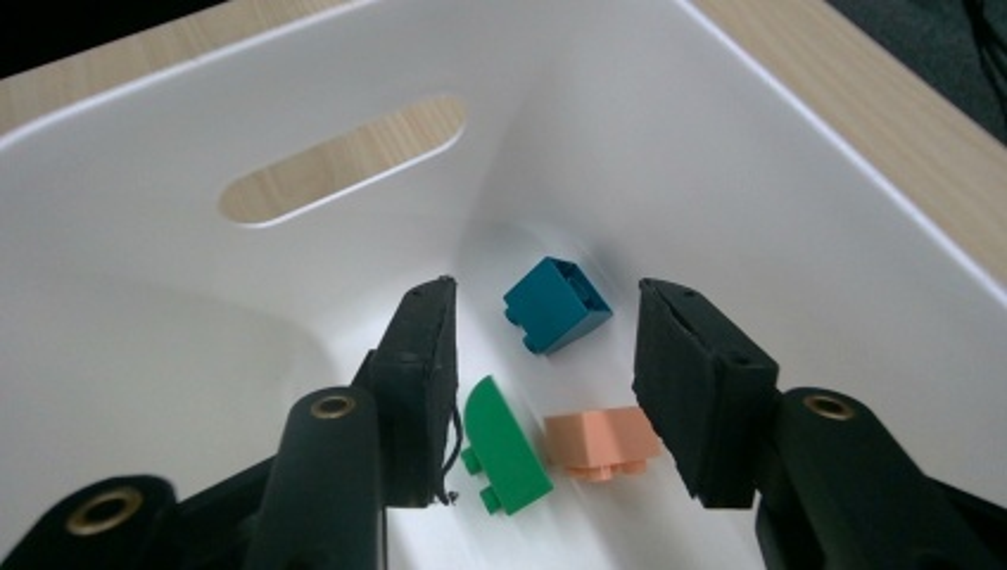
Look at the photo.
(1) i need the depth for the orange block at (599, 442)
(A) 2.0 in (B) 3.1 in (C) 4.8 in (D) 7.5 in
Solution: D
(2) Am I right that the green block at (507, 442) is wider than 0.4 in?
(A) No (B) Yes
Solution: B
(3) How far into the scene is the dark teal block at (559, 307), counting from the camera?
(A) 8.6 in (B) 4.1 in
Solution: A
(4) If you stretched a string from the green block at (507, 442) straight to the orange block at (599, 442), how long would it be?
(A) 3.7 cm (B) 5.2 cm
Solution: A
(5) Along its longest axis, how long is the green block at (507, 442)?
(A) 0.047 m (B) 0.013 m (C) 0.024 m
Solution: A
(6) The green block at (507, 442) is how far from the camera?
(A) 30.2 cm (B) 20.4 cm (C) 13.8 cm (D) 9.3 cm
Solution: B
